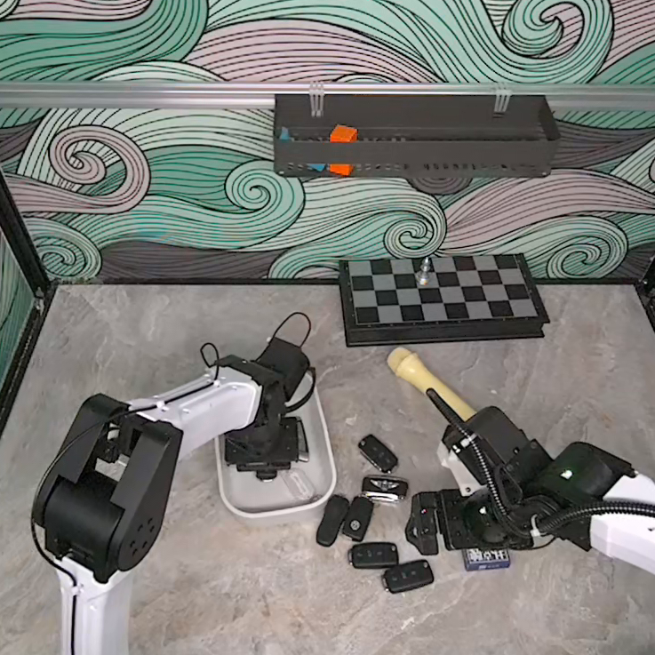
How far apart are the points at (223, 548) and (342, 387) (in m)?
0.33
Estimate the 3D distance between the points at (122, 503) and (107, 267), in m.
0.83
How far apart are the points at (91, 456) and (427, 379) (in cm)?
63.5
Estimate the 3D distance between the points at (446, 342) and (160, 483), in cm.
70.8
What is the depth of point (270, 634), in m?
0.83
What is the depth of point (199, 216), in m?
1.18
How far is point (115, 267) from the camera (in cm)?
126.4
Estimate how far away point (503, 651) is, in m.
0.82
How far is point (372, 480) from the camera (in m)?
0.96
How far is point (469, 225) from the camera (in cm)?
118.6
